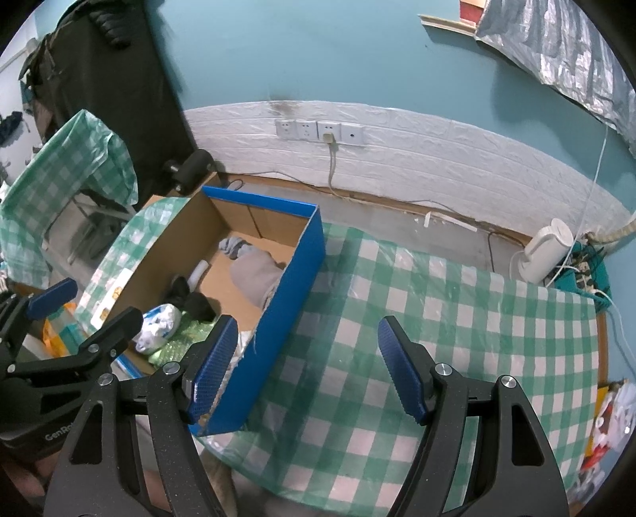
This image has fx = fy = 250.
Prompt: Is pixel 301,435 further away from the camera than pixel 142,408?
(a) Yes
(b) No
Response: a

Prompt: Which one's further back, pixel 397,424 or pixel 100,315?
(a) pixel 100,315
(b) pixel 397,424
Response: a

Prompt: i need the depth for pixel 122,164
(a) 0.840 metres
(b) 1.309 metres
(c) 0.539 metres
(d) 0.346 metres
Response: c

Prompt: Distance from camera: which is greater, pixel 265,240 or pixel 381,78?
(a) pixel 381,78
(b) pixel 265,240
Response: a

